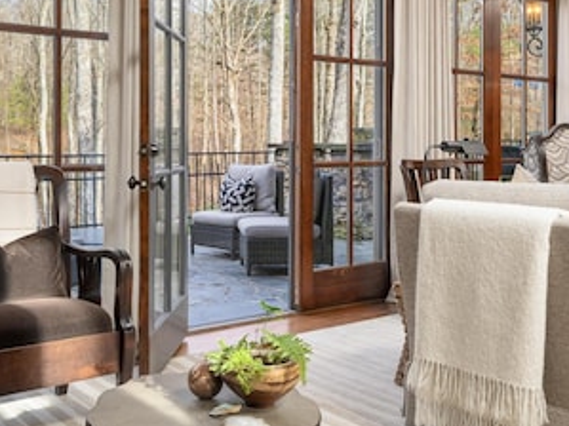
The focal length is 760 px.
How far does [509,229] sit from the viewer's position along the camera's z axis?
2.33m

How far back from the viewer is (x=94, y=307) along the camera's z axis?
2.69 meters

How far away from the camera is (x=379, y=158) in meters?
4.98

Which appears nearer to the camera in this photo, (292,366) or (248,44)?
(292,366)

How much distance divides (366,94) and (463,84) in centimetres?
97

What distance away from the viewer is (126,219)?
137 inches

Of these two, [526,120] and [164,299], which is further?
[526,120]

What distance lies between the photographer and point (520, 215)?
2328 millimetres

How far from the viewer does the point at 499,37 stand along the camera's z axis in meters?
5.75

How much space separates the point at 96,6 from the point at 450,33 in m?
2.64

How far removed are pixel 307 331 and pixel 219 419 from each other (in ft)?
8.00

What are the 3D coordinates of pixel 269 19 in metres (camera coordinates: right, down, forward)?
(-0.17, -2.20, 8.53)

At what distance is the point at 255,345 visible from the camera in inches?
74.3

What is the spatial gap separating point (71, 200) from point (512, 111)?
3.73 metres

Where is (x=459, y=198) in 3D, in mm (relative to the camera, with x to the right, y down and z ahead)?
(562, -52, 2562)

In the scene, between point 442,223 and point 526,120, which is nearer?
point 442,223

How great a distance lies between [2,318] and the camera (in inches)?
96.1

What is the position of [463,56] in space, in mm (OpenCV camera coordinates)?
(1255, -1119, 5486)

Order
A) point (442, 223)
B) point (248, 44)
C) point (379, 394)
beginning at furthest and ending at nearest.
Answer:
point (248, 44) → point (379, 394) → point (442, 223)

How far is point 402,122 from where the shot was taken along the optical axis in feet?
16.1

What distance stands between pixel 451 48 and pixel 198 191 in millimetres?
3751

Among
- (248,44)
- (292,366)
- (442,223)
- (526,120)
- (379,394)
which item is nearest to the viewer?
(292,366)

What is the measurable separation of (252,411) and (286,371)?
0.12 m
